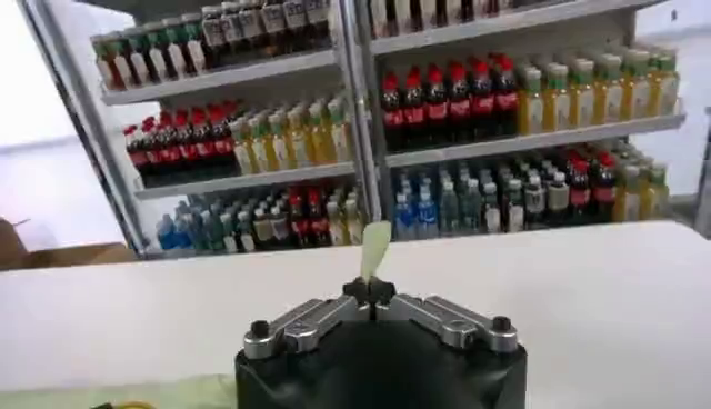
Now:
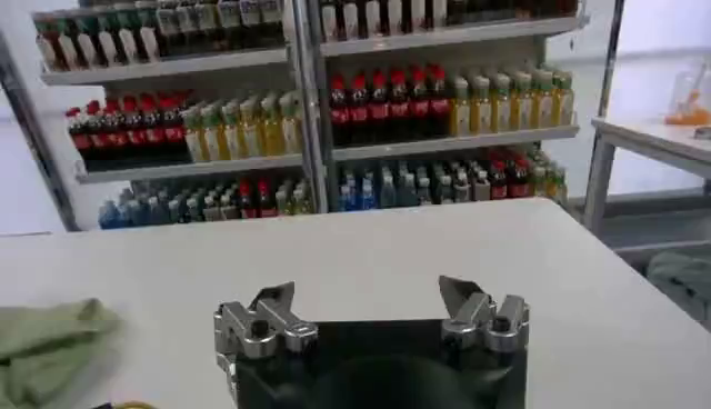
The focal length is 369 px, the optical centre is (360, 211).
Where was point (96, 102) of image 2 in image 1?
[151, 118]
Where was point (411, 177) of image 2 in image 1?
[474, 182]
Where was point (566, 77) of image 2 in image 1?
[668, 55]
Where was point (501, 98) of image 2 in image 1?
[582, 87]
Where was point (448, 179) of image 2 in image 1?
[517, 183]
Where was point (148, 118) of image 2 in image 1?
[198, 132]
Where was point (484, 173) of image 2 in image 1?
[561, 176]
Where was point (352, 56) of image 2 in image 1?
[405, 51]
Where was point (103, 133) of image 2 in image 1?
[157, 150]
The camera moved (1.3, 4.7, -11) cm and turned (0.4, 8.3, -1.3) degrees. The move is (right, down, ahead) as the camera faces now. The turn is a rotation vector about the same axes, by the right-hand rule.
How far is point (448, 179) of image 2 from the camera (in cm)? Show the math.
Match in image 1: (517, 183)
Lens distortion: small
With the camera's turn undone = (517, 183) rotated by (-0.4, -8.3, 1.3) degrees = (458, 190)
Shift in y = 190 - 179 = 11 px
Pixels from centre = 190 - 211 = -21 px
Depth = (focal length × move down - pixels from centre × move ahead) / shift = (369 × 4.7 - (-21) × (-11)) / 11 = (1734.3 - 231) / 11 = 1503.3 / 11 = 136.7 cm
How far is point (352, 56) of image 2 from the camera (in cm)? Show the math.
Match in image 1: (405, 51)
Lens distortion: small
With the camera's turn undone = (405, 51) rotated by (-0.4, -8.3, 1.3) degrees = (355, 56)
Shift in x = 355 - 352 = 3 px, too small to triangulate
Depth ≈ 147.2 cm
